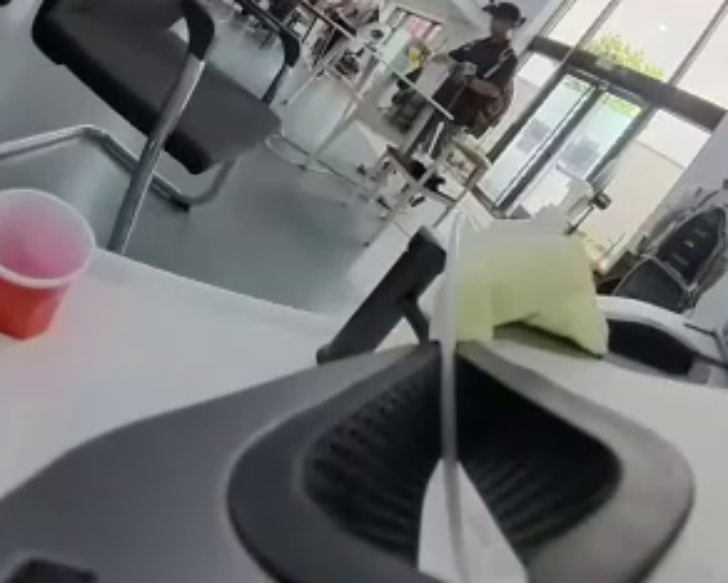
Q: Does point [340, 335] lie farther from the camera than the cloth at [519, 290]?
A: Yes.
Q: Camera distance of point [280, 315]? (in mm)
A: ~409 millimeters.
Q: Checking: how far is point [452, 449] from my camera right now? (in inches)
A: ~4.5 inches.
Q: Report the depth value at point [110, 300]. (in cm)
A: ~29.7 centimeters.
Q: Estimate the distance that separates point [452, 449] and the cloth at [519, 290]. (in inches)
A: ~2.3 inches.
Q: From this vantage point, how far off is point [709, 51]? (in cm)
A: ~248.8 centimeters.
